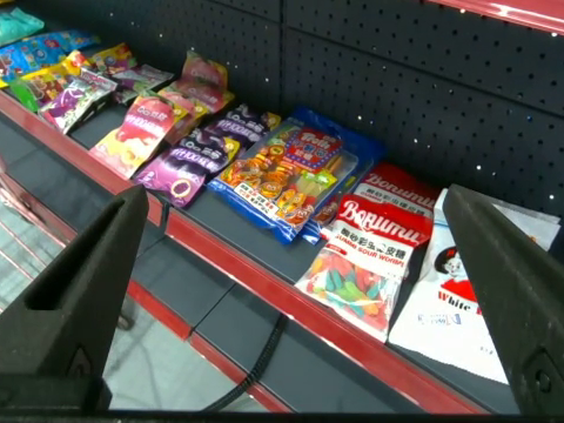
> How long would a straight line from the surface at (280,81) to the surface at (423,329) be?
472 millimetres.
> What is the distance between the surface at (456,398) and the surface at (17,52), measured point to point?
1027 millimetres.
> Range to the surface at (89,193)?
1135 millimetres.
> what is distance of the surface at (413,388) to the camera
464 millimetres.
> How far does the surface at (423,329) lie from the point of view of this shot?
464 millimetres.
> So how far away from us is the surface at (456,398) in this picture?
437 millimetres.
